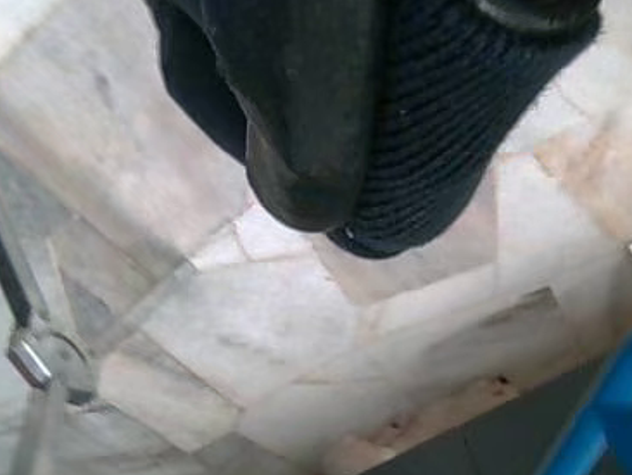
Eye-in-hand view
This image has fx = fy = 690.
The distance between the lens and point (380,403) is 1.222 m.
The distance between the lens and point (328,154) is 0.068 m.
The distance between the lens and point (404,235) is 0.080 m.
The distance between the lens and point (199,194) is 0.877 m.
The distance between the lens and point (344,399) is 1.193 m.
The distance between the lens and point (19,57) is 0.730 m.
